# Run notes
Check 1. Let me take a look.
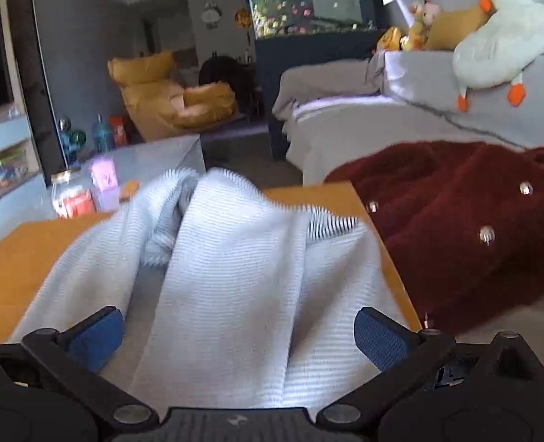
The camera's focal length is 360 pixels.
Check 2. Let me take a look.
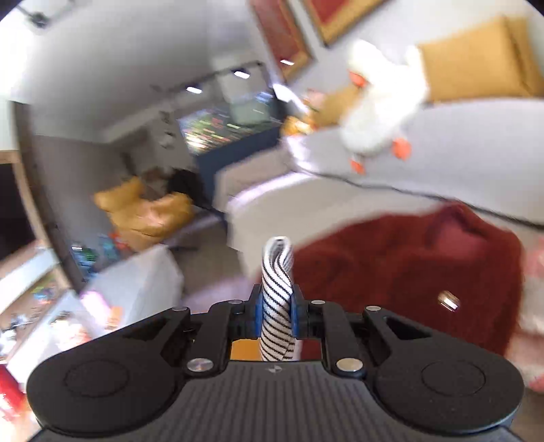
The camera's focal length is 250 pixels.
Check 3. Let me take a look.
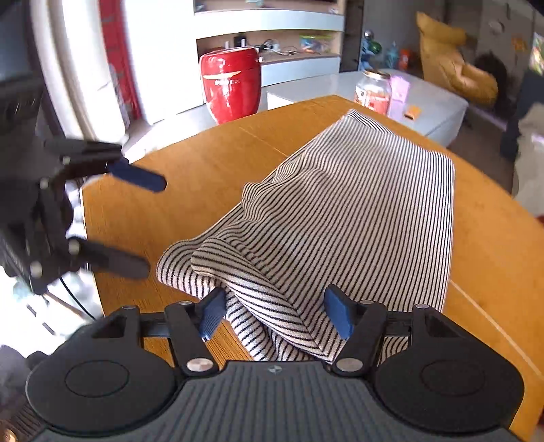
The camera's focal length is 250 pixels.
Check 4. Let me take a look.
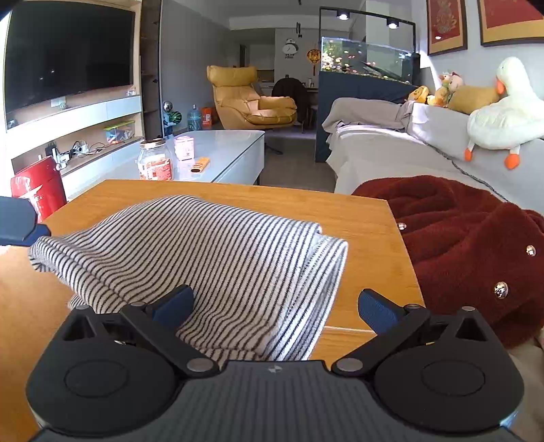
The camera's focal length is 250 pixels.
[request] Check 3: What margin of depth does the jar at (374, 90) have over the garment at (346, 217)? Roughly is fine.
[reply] 0.4 meters
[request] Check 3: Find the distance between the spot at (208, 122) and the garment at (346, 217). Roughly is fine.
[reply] 1.6 meters
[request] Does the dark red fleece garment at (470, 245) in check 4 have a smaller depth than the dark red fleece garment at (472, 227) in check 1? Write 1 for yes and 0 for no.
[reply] 1
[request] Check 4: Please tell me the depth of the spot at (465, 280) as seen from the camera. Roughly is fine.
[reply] 0.2 meters
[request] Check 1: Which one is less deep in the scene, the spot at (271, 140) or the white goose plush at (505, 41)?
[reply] The white goose plush at (505, 41)
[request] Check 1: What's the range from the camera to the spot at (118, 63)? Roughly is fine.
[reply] 2.4 meters
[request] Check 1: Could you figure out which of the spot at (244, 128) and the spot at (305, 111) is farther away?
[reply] The spot at (244, 128)
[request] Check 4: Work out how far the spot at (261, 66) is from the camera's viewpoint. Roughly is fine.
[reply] 5.3 meters
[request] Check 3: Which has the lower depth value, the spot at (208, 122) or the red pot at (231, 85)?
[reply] The red pot at (231, 85)
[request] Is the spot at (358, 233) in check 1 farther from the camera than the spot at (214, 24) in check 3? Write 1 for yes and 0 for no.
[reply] 0
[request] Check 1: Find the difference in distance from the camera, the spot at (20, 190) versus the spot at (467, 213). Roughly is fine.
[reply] 1.9 meters
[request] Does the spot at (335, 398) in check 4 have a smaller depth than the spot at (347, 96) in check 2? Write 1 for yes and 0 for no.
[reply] 1
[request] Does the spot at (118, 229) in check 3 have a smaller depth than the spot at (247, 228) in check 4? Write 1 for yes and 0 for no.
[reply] 0
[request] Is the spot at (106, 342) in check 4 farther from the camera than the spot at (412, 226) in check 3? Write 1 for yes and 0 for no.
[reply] 0
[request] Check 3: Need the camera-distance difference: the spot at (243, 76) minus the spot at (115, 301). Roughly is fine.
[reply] 0.7 meters
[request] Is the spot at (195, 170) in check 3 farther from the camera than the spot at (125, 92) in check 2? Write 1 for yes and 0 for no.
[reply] 0
